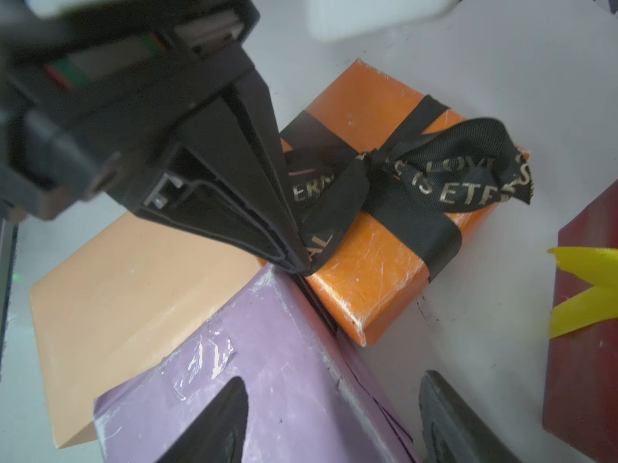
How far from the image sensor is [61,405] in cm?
16.9

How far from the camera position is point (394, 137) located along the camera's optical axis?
0.563 ft

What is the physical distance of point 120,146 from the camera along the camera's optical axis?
65 millimetres

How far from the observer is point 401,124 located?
174mm

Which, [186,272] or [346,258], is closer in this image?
[346,258]

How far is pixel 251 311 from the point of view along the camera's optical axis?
151 mm

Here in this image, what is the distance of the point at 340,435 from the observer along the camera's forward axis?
0.396ft

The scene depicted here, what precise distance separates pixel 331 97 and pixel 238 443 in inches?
7.83

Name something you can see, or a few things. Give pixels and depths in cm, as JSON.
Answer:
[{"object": "orange gift box", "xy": [368, 280], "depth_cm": 14.3}, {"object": "lilac box", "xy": [288, 380], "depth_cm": 13.3}, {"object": "tied black ribbon bow", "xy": [428, 175], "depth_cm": 14.5}]

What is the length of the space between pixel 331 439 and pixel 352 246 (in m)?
0.09

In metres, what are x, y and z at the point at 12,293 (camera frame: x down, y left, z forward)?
(0.068, 0.345, 0.301)

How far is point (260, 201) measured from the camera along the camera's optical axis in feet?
0.35

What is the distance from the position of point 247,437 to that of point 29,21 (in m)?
0.16

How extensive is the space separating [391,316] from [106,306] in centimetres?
20.0

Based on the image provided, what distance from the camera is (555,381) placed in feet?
0.52

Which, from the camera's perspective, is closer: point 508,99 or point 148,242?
point 148,242

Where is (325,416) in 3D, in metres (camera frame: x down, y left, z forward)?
(0.084, -0.008, 0.125)

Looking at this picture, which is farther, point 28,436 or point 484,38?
point 484,38
